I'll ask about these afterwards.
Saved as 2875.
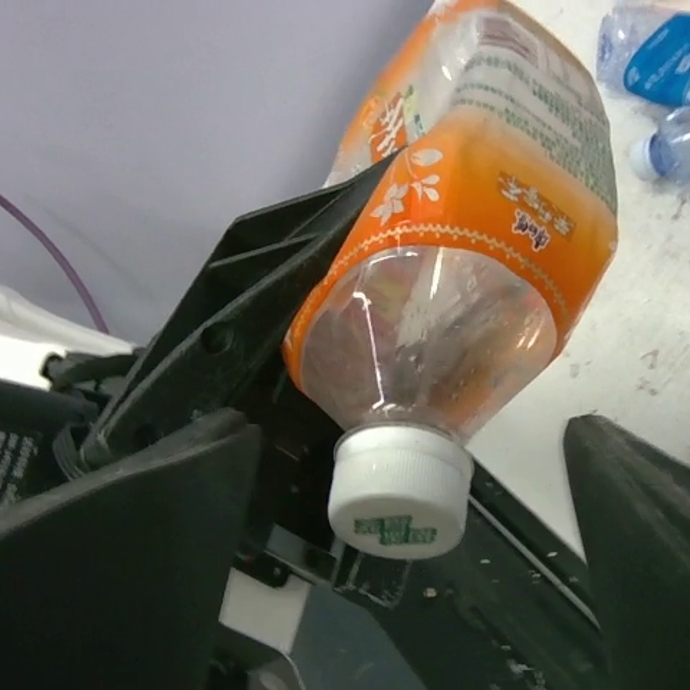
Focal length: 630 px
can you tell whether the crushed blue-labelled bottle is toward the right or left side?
right
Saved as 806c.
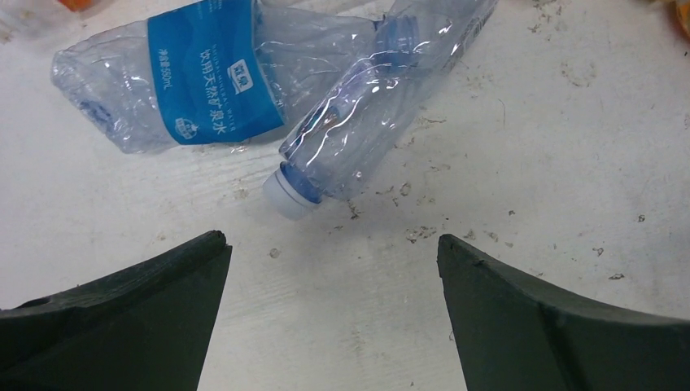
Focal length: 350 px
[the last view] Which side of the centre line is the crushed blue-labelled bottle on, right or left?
left
